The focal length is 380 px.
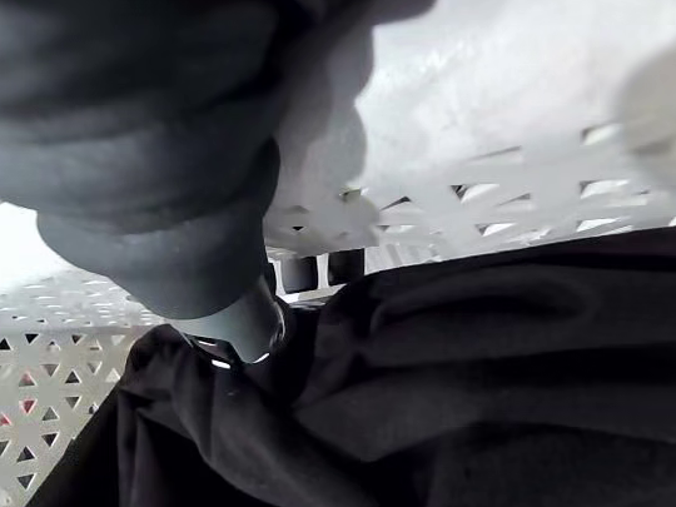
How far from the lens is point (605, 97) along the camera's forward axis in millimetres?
64

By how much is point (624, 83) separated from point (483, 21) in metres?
0.029

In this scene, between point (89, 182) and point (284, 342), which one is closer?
point (89, 182)

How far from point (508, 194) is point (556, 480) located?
0.259ft

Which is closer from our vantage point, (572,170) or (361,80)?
(361,80)

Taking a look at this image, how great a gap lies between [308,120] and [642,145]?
0.068m

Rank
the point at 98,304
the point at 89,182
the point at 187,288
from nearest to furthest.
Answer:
the point at 89,182 < the point at 187,288 < the point at 98,304

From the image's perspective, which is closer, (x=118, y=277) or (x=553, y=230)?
(x=118, y=277)

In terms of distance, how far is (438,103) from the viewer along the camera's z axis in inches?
2.63

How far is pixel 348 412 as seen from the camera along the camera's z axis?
0.359 ft

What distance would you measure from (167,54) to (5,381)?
264mm

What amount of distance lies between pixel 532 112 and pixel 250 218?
0.055 m

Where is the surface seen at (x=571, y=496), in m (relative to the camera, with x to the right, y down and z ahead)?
(0.064, 0.067, 0.100)

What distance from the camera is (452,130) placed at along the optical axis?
73 millimetres

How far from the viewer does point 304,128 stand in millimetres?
72

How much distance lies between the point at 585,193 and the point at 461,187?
0.111 ft

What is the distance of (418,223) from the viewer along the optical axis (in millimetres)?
101

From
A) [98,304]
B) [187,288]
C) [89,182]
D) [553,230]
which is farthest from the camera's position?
[98,304]

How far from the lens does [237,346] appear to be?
99 millimetres

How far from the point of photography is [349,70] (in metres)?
0.061

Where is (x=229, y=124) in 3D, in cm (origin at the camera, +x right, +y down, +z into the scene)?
(-1.5, -1.8, 5.4)

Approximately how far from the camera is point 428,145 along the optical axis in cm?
7.6

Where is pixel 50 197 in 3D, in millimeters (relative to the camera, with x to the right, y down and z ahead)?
(-42, -8, 56)
